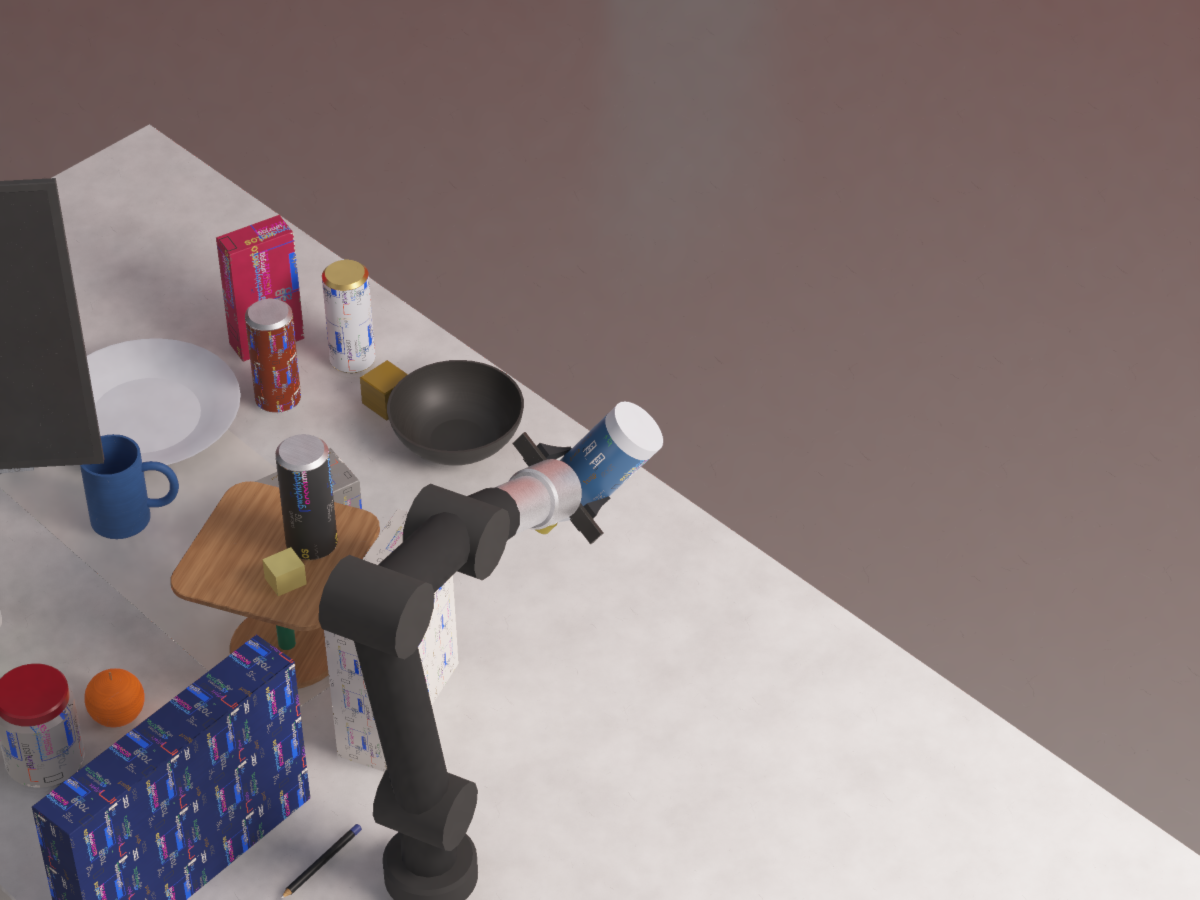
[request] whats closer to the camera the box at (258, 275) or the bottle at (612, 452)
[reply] The bottle is the nearer one.
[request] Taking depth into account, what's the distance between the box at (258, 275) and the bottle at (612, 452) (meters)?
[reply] It's about 0.66 metres.
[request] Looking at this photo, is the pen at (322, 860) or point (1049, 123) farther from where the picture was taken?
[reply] Point (1049, 123) is further away.
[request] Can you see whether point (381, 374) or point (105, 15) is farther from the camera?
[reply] Point (105, 15) is the farther one.
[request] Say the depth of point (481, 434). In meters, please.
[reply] Maybe 3.37 metres.
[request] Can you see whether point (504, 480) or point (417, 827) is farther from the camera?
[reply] The farther one is point (504, 480).
